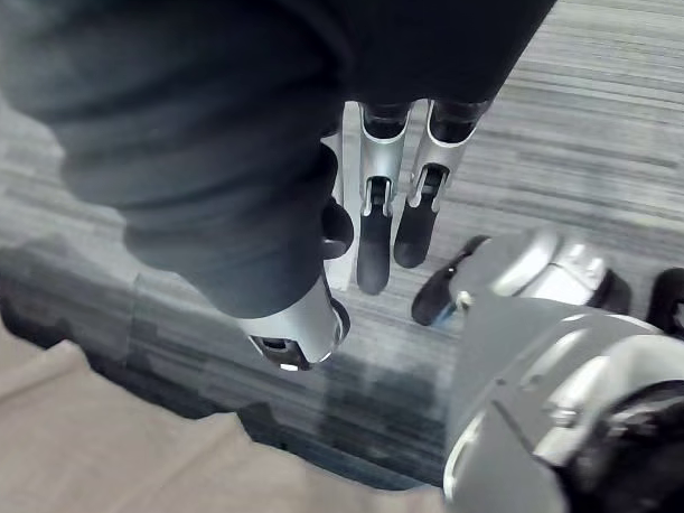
Need depth of the point at (530, 439) from the camera. A rough figure will do.
0.15 m.
Checking: how far is the point at (571, 330) from my camera right now? A rough figure will do.
0.18 m.
what's the real distance the point at (76, 370) to the point at (258, 304)
A rough figure will do.
0.58 m.
